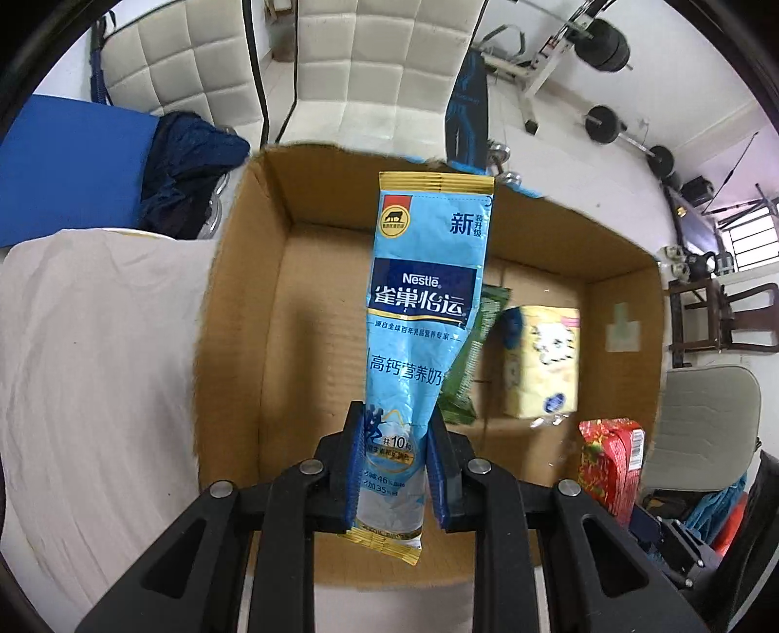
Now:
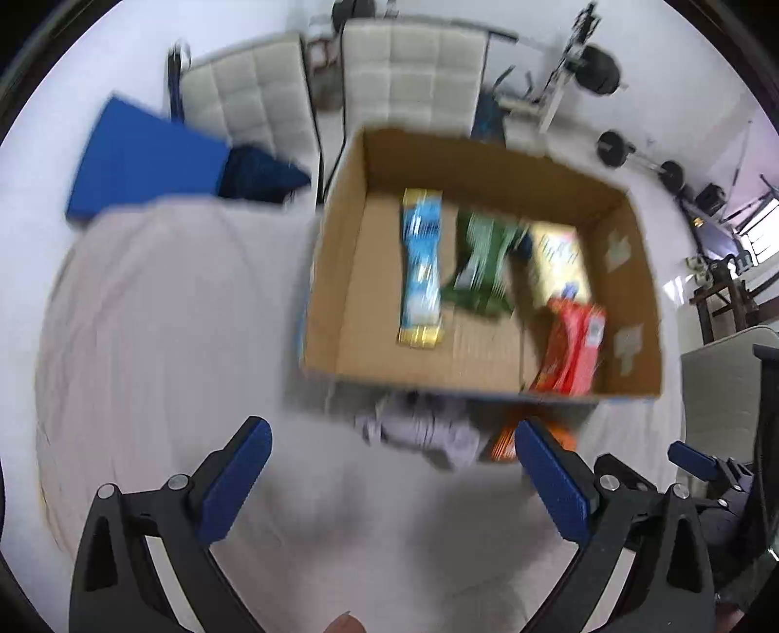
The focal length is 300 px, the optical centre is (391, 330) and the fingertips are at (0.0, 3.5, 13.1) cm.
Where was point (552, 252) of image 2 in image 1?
[546, 346]
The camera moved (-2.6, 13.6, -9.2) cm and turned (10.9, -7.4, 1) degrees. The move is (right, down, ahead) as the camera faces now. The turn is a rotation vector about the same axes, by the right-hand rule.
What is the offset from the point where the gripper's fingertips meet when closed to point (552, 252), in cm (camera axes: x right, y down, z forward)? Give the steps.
Same point in image 1: (546, 346)
Lens distortion: too large to triangulate
Estimated depth ≈ 28.2 cm
Right of the camera ≈ 17.3 cm
Down from the camera ≈ -8.4 cm
From the fingertips = (right, down, depth) - fingertips = (17.3, -8.4, 28.2) - (0.0, 3.5, 13.1) = (17.3, -11.9, 15.1) cm
Is that point where the fingertips would close? no
